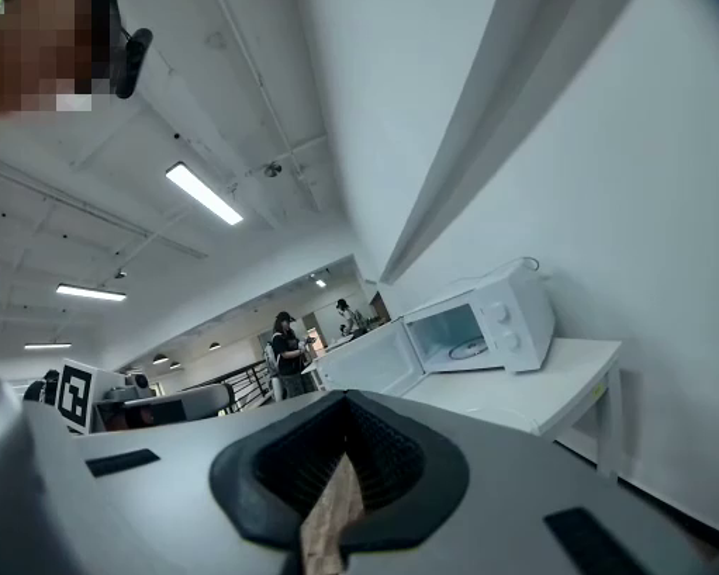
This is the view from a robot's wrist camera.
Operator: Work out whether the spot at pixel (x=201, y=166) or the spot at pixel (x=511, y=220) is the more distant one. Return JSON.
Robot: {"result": "spot at pixel (x=201, y=166)"}
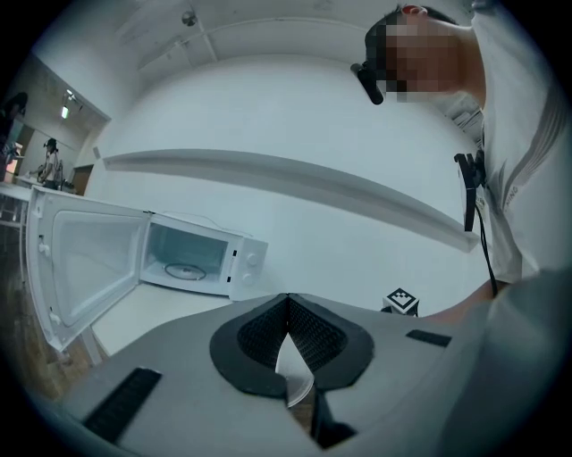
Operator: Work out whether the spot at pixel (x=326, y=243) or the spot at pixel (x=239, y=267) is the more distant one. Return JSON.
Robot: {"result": "spot at pixel (x=326, y=243)"}
